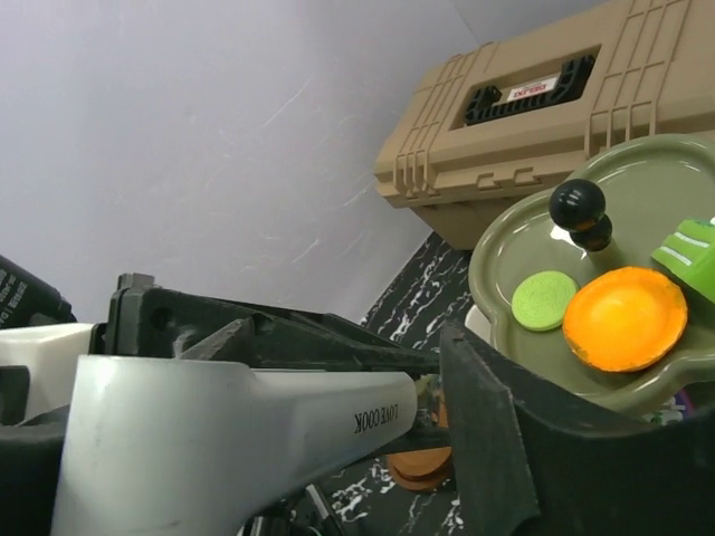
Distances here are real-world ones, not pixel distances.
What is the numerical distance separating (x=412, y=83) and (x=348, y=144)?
15.4 centimetres

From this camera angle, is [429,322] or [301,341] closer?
[301,341]

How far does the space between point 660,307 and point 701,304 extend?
0.83 inches

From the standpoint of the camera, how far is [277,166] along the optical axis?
76.2 cm

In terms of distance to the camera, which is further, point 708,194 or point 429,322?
point 429,322

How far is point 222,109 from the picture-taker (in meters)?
0.701

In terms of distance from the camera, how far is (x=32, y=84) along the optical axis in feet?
1.959

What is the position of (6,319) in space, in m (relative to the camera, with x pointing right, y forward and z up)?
(-0.140, 0.194, -0.021)

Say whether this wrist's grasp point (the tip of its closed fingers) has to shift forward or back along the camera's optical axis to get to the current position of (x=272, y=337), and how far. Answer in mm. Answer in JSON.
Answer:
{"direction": "forward", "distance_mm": 38}

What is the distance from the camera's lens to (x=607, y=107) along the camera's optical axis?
42.5cm

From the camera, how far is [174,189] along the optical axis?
2.317 ft

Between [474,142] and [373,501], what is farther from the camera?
[373,501]

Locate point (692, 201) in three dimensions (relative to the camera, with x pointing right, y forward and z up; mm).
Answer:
(206, 291, 41)

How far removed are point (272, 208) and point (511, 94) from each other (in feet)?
1.302

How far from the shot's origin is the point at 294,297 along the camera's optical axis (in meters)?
0.846

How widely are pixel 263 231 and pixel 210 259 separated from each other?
0.093 meters

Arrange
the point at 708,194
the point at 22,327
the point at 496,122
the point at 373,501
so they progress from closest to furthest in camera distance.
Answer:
the point at 22,327 → the point at 708,194 → the point at 496,122 → the point at 373,501

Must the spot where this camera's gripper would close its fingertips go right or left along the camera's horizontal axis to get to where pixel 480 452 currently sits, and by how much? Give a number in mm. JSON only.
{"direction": "right", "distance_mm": 31}

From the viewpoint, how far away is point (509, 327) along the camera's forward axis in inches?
12.60

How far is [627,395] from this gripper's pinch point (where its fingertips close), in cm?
17.7

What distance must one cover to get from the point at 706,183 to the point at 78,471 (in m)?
0.348

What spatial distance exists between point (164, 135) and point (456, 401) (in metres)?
0.660

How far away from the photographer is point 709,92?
0.363 metres

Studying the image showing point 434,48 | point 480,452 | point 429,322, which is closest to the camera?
point 480,452

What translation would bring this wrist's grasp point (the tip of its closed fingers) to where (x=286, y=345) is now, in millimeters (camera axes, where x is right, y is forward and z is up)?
(-23, 38, -11)

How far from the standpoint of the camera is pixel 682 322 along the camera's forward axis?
231mm

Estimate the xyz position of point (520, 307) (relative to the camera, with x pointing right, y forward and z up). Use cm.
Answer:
(10.9, 32.2, -2.7)
